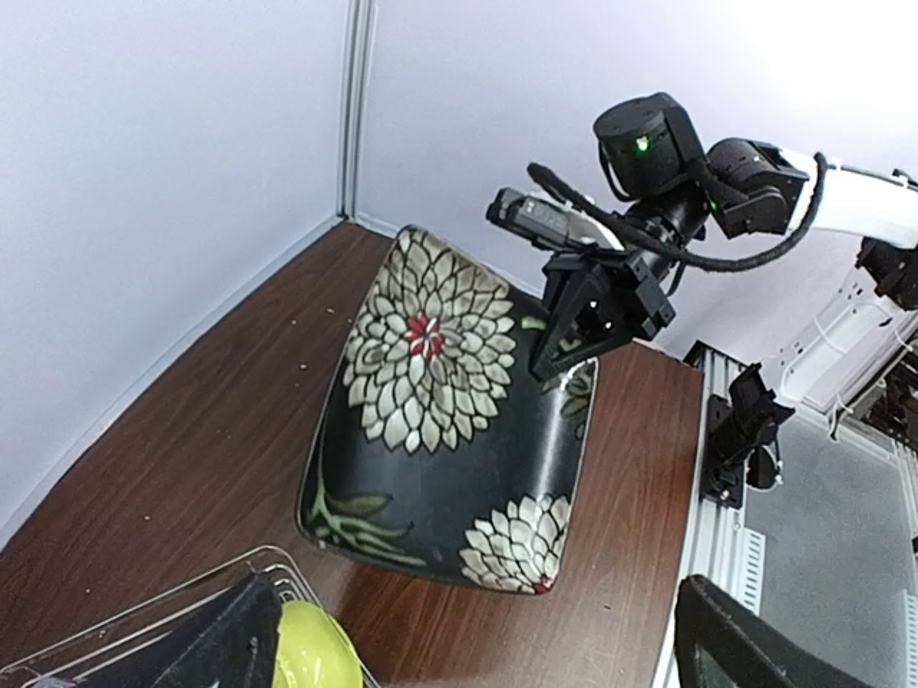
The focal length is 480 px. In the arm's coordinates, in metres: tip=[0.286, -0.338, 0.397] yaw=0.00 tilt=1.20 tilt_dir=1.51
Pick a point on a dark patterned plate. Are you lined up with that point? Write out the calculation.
Dark patterned plate: pixel (445, 465)
Where the gripper would land if lowered straight down: below the image
Gap right in the image ≈ 0.006 m
Gap up in the image ≈ 0.125 m
Image right, in the arm's axes = (cos(yaw), sin(yaw)) = (cos(0.00), sin(0.00)) = (1.000, 0.000)
Image up, in the arm's axes = (-sin(yaw), cos(yaw)) = (0.000, 1.000)
Move = gap right × image right + gap up × image up = 0.006 × (1.000, 0.000) + 0.125 × (0.000, 1.000) = (0.006, 0.125) m
Goal = tip + move = (0.286, -0.338) + (0.006, 0.125) = (0.292, -0.213) m
Length of the move = √(0.006² + 0.125²) = 0.125 m
Lined up (within 0.02 m)? 0.125 ≥ 0.02, so no
